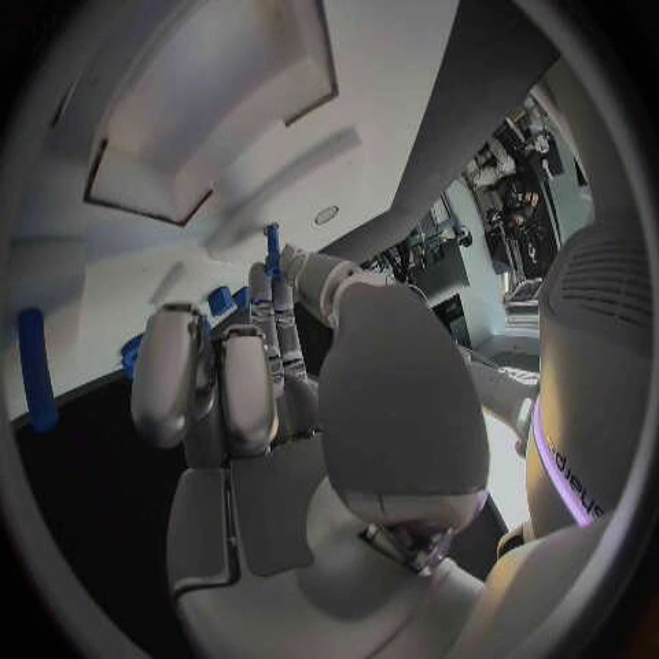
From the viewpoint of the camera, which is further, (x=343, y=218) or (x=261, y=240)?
(x=343, y=218)

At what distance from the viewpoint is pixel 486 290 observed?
2255mm

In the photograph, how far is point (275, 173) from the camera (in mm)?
81

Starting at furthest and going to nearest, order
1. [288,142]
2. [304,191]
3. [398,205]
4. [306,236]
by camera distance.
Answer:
1. [398,205]
2. [306,236]
3. [304,191]
4. [288,142]

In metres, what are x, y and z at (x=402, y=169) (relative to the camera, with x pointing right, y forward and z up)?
(0.071, 0.135, 0.116)

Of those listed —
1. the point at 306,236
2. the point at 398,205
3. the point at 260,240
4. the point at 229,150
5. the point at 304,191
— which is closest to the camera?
the point at 229,150

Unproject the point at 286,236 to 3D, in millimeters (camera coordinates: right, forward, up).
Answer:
(-32, 149, 63)

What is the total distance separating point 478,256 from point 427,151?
10.524 ft

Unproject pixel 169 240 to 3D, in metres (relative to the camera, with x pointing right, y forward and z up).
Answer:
(-0.082, 0.074, 0.038)

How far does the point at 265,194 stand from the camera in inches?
3.51

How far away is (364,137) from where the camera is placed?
0.083 meters

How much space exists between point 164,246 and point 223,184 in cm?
4.3

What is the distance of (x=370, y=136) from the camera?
8.3cm

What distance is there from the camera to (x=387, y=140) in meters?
0.092

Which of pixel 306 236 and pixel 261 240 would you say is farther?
pixel 306 236

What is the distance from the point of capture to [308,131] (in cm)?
6.5

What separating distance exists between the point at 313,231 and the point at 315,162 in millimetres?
85

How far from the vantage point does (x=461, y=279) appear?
1.219 meters

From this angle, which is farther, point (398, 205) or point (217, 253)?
point (398, 205)

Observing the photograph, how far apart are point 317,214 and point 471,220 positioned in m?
3.301

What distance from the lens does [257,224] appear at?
0.356 ft

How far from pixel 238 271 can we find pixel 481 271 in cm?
335.9

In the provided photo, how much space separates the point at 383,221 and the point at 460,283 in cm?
138.1
